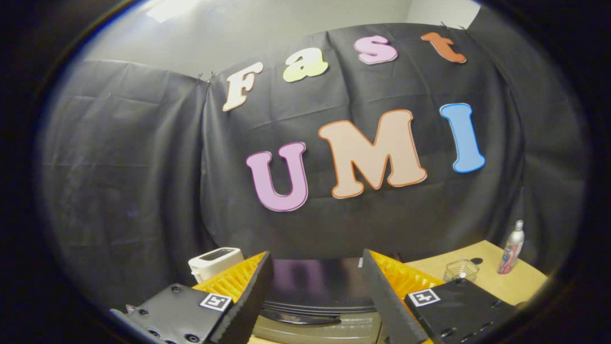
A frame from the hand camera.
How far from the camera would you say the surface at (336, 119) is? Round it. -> That's 68 cm.
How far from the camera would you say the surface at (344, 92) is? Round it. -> That's 67 cm.
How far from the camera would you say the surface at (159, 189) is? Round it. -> That's 73 cm.
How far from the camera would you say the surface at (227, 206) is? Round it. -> That's 89 cm.
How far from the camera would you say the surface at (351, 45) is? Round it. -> That's 68 cm.
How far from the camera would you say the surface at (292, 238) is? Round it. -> That's 74 cm.
